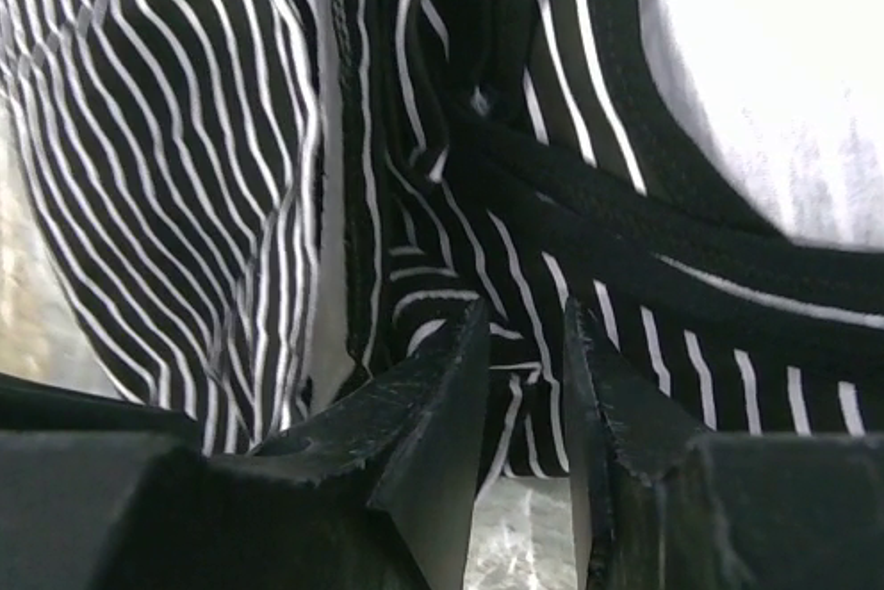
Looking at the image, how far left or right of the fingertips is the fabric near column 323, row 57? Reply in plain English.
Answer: Looks like 4.2 centimeters left.
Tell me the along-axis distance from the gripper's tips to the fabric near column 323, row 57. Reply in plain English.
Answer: Around 4.0 centimeters to go.
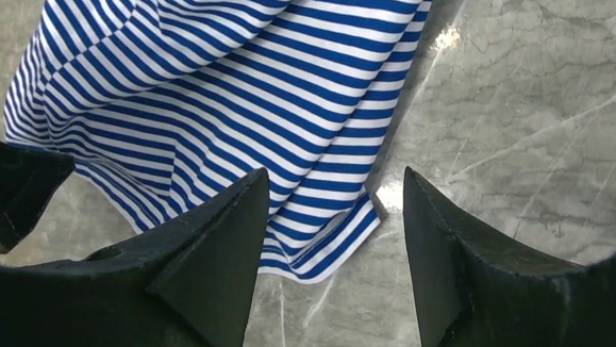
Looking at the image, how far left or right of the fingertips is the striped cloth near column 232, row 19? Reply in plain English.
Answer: Looks like 6.3 centimeters left.
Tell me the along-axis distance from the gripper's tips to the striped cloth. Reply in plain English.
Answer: Around 11.9 centimeters to go.
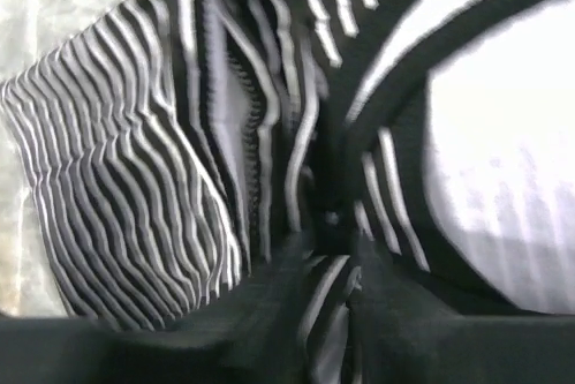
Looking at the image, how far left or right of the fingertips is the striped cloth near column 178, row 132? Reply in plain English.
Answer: Looks like 7.2 centimeters left.
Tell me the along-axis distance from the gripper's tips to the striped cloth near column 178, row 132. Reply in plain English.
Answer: Around 6.8 centimeters to go.
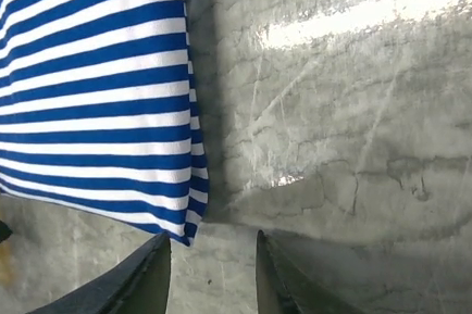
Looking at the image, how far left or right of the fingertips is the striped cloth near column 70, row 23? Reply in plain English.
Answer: Looks like 5.6 centimeters left.
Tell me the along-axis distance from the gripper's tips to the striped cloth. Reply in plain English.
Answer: Around 7.3 centimeters to go.
